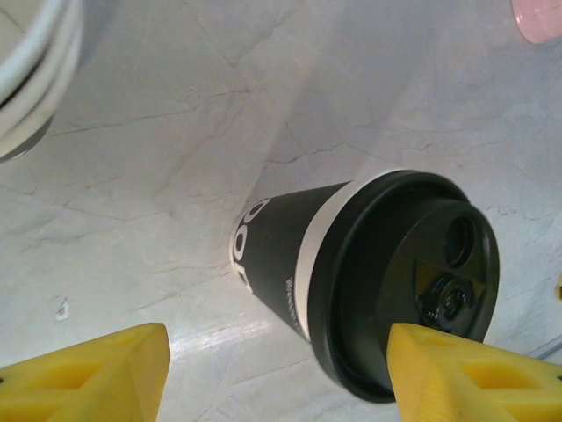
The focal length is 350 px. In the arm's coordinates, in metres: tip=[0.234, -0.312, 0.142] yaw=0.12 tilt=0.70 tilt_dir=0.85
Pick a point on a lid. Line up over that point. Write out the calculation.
Lid: pixel (408, 252)
Going straight down, the gripper lands at: (164, 273)
Gap right in the image ≈ 0.042 m
Gap up in the image ≈ 0.022 m
Image right, in the arm's axes = (cos(yaw), sin(yaw)) = (cos(0.12), sin(0.12)) = (0.993, 0.120)
Image up, in the arm's axes = (-sin(yaw), cos(yaw)) = (-0.120, 0.993)
Move = gap right * image right + gap up * image up = 0.042 * (0.993, 0.120) + 0.022 * (-0.120, 0.993) = (0.039, 0.027) m
New position = tip + move = (0.234, -0.312) + (0.039, 0.027) = (0.273, -0.285) m
Length of the move = sqrt(0.039^2 + 0.027^2) = 0.047 m
Lined up already (within 0.02 m)? 0.047 >= 0.02, so no
